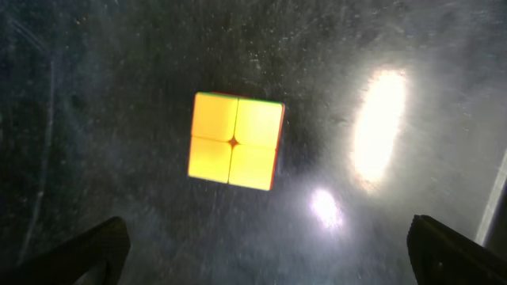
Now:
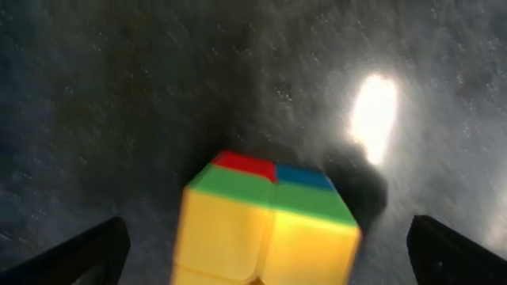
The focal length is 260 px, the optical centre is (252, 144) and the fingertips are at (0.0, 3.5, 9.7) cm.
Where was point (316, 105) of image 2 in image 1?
[274, 59]
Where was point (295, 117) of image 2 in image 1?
[261, 67]
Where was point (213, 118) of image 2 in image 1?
[211, 71]
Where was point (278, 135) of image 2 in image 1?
[251, 78]
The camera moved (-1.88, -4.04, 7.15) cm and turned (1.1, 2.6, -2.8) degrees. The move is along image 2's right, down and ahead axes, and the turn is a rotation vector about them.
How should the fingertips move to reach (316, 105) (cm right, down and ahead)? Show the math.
In image 1: (274, 59)
Lens distortion: small
With the camera's turn undone = (274, 59) rotated by (-1.1, -2.6, 2.8) degrees = (266, 66)
Parallax in x = 266 - 316 = -50 px
Pixels from centre = 266 - 252 = 14 px
Depth = (focal length × move right - pixels from centre × move ahead) / parallax = (260 × (-1.88) - 14 × 7.15) / (-50) = (-488.8 - 100.1) / (-50) = -588.9 / (-50) = 11.8 cm
Right of the camera = (x - centre x) × depth / focal length = (316 - 252) × 11.8 / 260 = 2.9 cm
Down from the camera = (y - centre y) × depth / focal length = (105 - 144) × 11.8 / 260 = -1.8 cm
From the fingertips = (right, down, depth) - fingertips = (2.9, -1.8, 11.8) - (0.0, 3.5, 9.7) = (2.9, -5.3, 2.1) cm
Would the fingertips close on that exact spot? no
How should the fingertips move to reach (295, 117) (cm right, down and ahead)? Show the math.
In image 1: (261, 67)
Lens distortion: small
With the camera's turn undone = (261, 67) rotated by (-1.1, -2.6, 2.8) degrees = (253, 73)
Parallax in y = 73 - 117 = -44 px
Pixels from centre = 73 - 144 = -71 px
Depth = (focal length × move down - pixels from centre × move ahead) / parallax = (260 × (-4.04) - (-71) × 7.15) / (-44) = (-1050.4 - (-507.65)) / (-44) = -542.75 / (-44) = 12.3 cm
Right of the camera = (x - centre x) × depth / focal length = (295 - 252) × 12.3 / 260 = 2.0 cm
Down from the camera = (y - centre y) × depth / focal length = (117 - 144) × 12.3 / 260 = -1.3 cm
From the fingertips = (right, down, depth) - fingertips = (2.0, -1.3, 12.3) - (0.0, 3.5, 9.7) = (2.0, -4.8, 2.6) cm
Would the fingertips close on that exact spot? no
